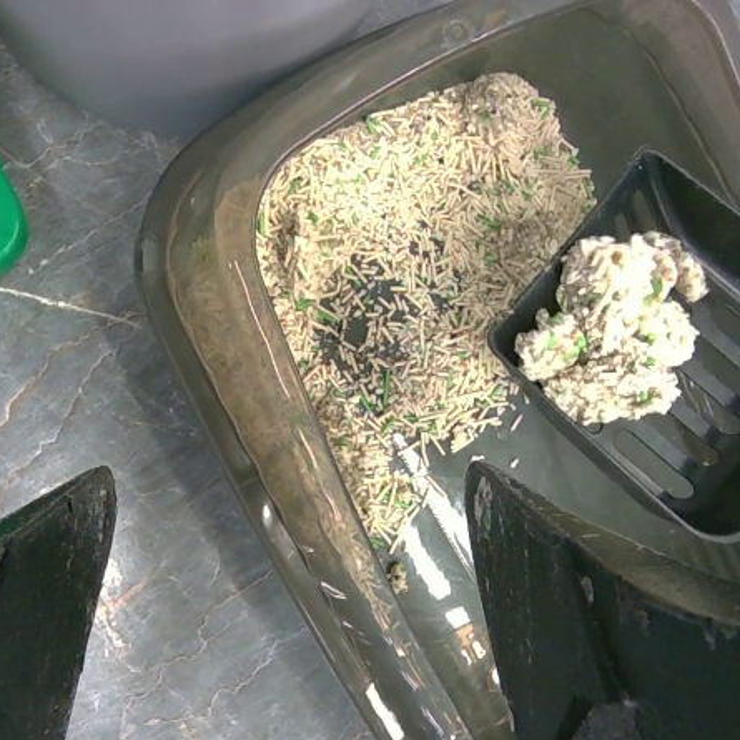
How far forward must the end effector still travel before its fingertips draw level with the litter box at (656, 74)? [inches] 7.7
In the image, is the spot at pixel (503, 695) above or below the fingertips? below
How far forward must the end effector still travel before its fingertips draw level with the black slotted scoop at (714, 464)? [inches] 2.0
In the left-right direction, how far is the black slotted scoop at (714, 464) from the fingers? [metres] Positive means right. +0.153
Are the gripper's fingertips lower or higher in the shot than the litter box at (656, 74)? lower
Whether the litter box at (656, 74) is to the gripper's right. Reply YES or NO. YES
